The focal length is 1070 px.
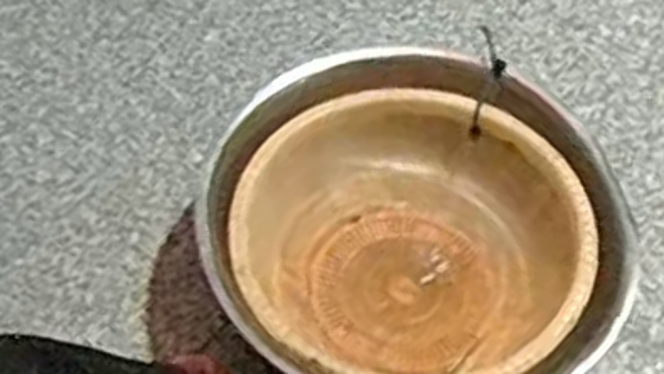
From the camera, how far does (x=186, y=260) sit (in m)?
1.00

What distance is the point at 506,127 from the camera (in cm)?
98.8

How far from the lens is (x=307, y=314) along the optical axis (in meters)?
0.97

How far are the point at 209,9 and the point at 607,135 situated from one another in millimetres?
461

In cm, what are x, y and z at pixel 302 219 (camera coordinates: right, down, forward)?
(-2.7, 3.0, 99.5)

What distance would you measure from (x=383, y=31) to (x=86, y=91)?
1.092 feet

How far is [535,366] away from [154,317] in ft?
1.11

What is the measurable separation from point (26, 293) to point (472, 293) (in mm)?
402

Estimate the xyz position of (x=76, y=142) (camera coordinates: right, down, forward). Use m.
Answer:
(-0.256, -0.045, 1.079)

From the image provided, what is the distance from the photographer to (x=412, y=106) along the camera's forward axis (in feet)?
3.27

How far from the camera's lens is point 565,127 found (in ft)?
3.20

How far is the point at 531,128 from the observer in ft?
3.22

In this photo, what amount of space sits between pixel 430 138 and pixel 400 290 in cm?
14.4

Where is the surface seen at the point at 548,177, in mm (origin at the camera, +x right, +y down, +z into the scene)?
(200, -9, 980)

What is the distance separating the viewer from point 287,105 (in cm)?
98.4

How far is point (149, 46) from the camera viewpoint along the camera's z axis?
116.4 cm

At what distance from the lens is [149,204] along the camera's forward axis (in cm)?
104.2

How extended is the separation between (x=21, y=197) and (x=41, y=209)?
2.5cm
